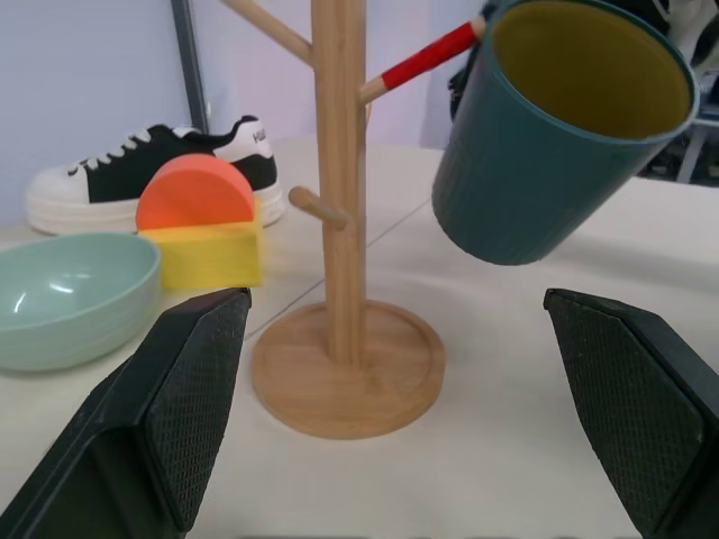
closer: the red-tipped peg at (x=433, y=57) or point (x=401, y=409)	The red-tipped peg at (x=433, y=57)
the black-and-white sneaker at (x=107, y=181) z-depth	17.8 inches
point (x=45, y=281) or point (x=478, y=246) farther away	Point (x=45, y=281)
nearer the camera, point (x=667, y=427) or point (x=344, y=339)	Point (x=667, y=427)
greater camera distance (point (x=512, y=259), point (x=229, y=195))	Point (x=229, y=195)
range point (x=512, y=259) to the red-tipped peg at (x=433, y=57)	4.2 inches
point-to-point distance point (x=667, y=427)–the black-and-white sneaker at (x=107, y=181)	19.9 inches
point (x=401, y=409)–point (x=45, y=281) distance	11.2 inches
